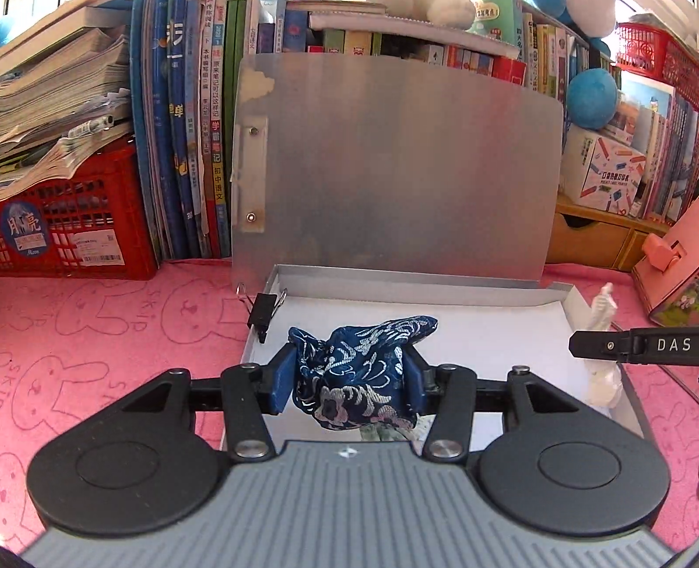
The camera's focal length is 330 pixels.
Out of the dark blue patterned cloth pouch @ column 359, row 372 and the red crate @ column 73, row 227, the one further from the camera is the red crate.
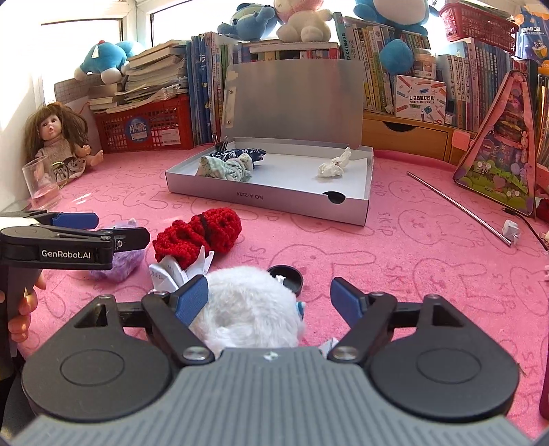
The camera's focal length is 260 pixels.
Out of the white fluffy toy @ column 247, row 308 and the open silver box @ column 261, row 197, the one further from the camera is the open silver box.
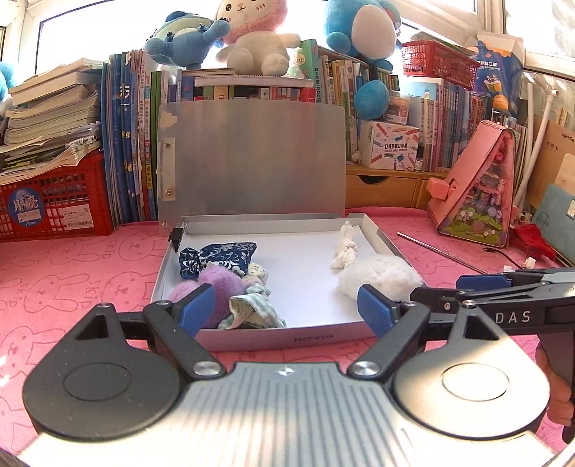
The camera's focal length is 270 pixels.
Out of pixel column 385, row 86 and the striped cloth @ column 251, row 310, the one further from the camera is pixel column 385, row 86.
